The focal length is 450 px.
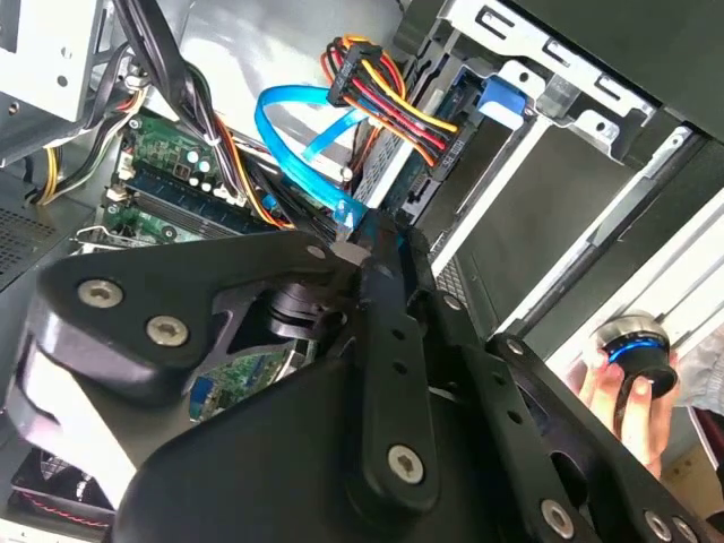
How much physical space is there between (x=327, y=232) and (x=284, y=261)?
17.7 cm

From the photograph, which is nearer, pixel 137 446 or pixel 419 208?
pixel 137 446

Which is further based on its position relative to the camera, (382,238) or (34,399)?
(382,238)

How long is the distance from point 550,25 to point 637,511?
0.13 meters

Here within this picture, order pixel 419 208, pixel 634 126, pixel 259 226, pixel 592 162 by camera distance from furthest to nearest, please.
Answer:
pixel 259 226 → pixel 592 162 → pixel 419 208 → pixel 634 126

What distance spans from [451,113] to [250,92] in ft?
0.61

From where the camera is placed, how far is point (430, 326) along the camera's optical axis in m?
0.12

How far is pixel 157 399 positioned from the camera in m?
0.07

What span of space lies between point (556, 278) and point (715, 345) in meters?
0.61

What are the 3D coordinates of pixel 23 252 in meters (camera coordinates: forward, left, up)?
(0.283, 0.215, 0.011)

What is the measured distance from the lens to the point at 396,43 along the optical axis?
0.14 meters

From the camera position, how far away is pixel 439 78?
182 millimetres

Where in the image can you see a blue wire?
[275, 144]

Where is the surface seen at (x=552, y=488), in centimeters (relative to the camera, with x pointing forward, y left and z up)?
(7.1, -3.1, -3.5)

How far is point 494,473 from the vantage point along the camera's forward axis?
0.07m

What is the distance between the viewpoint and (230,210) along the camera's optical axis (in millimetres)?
322

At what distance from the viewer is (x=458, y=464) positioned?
0.08 meters

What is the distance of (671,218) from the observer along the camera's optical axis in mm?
166
